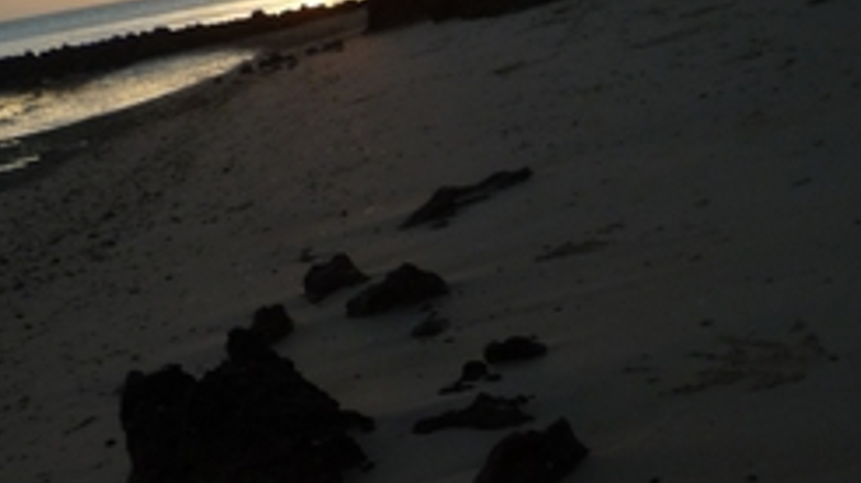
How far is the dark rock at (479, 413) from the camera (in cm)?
503.0
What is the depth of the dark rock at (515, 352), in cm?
545.1
